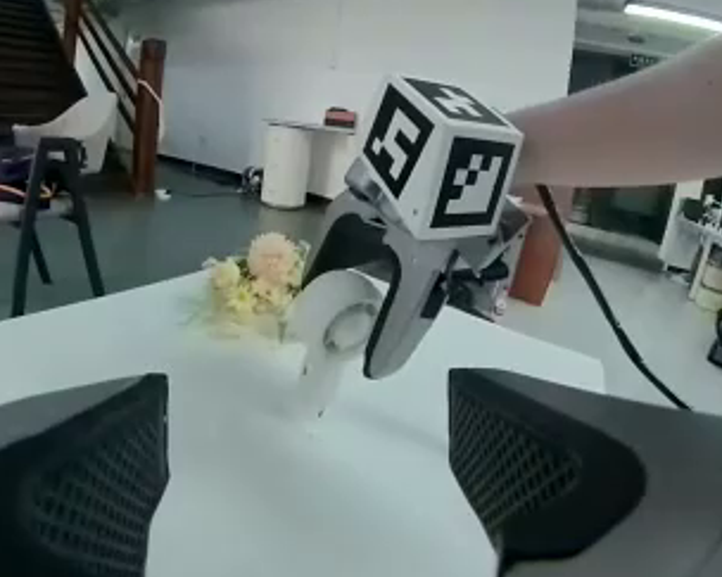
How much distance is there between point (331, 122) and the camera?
2834mm

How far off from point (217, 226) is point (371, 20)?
2.21m

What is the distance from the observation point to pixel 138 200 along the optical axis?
2384mm

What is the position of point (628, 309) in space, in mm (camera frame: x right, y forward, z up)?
(2266, 2832, -276)

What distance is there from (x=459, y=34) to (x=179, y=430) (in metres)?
3.09

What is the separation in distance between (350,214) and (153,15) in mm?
5420

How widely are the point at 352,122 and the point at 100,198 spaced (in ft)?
7.24

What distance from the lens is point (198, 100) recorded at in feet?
11.56

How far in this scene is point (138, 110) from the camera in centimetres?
223.1

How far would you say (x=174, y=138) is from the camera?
386.4 centimetres

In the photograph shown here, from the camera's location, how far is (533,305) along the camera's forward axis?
2.65 m

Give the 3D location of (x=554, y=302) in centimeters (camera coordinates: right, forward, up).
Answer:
(150.6, 274.6, -15.5)

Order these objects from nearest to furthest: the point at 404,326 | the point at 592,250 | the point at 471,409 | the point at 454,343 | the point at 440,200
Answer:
1. the point at 471,409
2. the point at 440,200
3. the point at 404,326
4. the point at 454,343
5. the point at 592,250

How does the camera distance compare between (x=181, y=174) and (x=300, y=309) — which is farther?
(x=181, y=174)

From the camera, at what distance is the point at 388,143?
0.653 ft

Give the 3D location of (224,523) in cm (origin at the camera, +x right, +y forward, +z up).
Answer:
(-8.6, 22.6, -16.6)

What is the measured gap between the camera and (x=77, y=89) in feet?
8.42

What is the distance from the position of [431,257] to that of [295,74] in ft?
11.37

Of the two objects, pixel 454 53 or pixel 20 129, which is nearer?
pixel 20 129

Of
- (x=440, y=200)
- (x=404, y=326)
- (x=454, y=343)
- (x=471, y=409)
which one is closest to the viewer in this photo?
(x=471, y=409)

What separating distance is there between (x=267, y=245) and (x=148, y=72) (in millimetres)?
2724

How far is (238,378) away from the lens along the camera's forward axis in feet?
1.19

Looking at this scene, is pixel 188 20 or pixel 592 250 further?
pixel 592 250
